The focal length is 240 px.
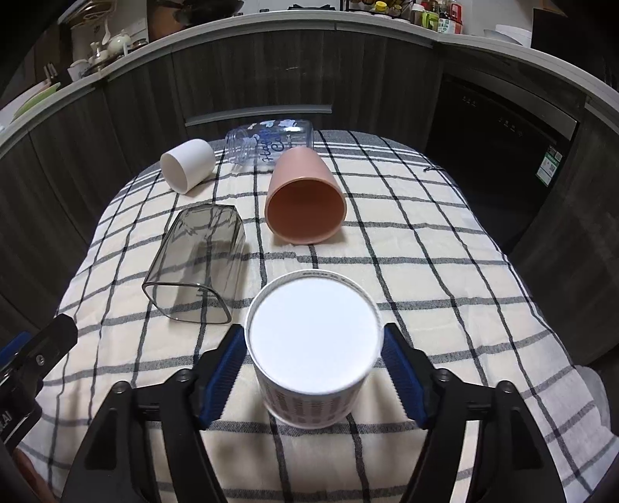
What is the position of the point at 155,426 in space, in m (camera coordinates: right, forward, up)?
(-0.120, 0.121, -0.122)

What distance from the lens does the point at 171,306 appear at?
0.619 feet

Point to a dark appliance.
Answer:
[499, 135]

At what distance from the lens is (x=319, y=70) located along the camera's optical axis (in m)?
0.63

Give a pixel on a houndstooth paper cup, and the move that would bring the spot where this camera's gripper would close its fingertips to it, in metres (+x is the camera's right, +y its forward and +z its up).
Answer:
(313,348), offset (-0.001, -0.048, 0.008)

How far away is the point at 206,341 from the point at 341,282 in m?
0.13

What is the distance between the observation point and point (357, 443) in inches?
4.99

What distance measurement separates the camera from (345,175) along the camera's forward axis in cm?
32.3

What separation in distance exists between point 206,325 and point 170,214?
0.18 metres

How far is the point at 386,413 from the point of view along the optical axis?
139 millimetres

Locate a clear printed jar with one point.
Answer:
[271,143]

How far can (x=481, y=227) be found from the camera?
270 millimetres

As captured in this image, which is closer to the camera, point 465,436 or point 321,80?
point 465,436

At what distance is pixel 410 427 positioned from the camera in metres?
0.13

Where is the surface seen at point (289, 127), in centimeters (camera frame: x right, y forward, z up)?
(-3.2, 28.1, 18.8)

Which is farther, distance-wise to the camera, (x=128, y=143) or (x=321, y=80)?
(x=128, y=143)

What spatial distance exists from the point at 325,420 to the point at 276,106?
3.107 feet

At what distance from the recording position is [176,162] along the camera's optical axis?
0.25 m

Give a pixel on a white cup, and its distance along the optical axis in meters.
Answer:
(187, 164), 0.262 meters

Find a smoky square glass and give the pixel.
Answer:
(197, 262)

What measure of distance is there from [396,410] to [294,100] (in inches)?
36.99

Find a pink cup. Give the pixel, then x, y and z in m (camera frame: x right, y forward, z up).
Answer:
(306, 197), at (-0.006, 0.231, 0.069)

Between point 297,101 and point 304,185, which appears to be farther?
point 297,101
